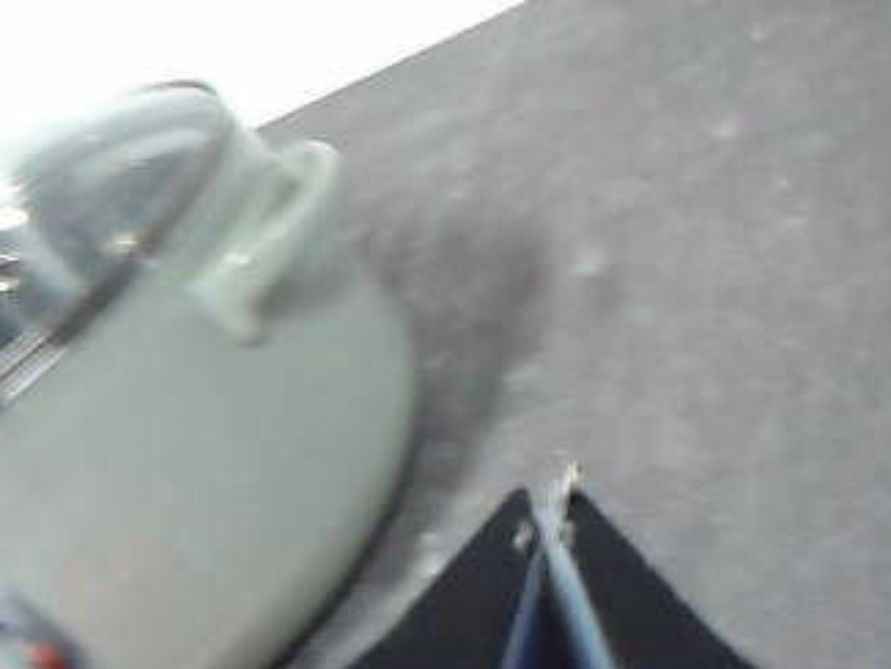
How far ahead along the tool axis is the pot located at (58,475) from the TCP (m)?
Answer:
Close to 0.17 metres.
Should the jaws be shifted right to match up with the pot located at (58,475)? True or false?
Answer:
false
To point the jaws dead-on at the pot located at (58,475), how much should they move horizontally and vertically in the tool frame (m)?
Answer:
You'd move 0.13 metres left and 0.10 metres down.
